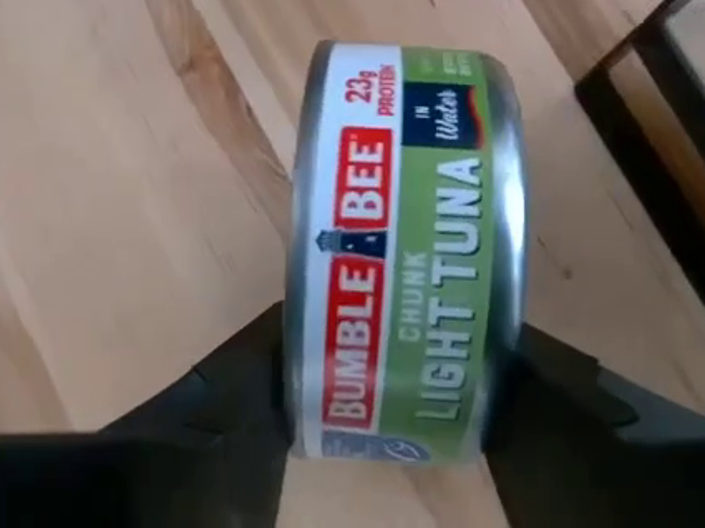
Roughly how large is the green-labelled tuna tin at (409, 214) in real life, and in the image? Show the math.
Real span ≈ 6.9 cm
Endpoints: (394, 461), (420, 48)
Span in the image = sqrt((420 - 394)^2 + (461 - 48)^2) = 414 px
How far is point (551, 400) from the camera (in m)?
0.069
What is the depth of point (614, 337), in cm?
15.4
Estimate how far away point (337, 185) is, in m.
0.078
